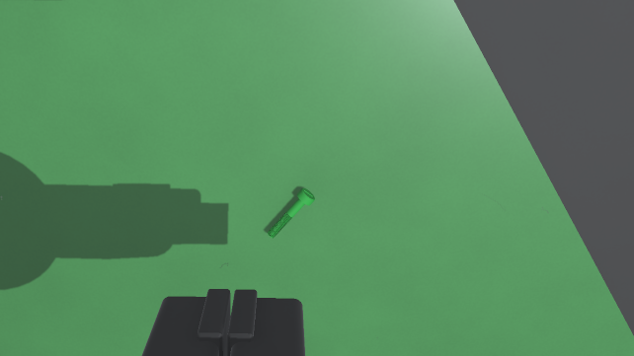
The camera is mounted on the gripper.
Compute the distance along the gripper's forward axis from the finger tips to the bolt at (290, 213). Use centimeters.
6.4
Compute the distance along the gripper's forward axis from the finger tips to the spot at pixel (566, 165). Use centimeters.
6.6
How far laterally do the gripper fingers have to travel to be aligned with the bolt at (290, 213) in centimeters? Count left as positive.
-1.3
Horizontal and vertical move so the jaws point at the spot at pixel (566, 165) in centimeters? Count left and up as positive.
(-10.1, 1.8)
